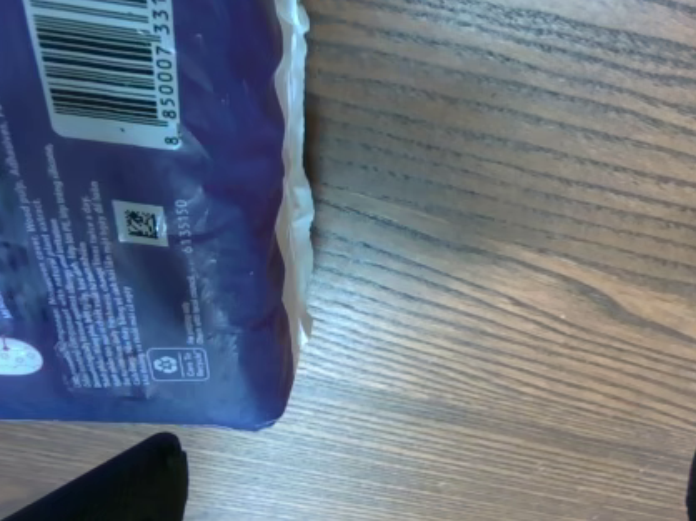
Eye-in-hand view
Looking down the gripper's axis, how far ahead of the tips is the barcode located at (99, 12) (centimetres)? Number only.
1.0
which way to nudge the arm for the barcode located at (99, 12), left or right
left
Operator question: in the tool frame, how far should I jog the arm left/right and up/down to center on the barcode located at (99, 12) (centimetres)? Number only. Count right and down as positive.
(-4.4, -7.2)
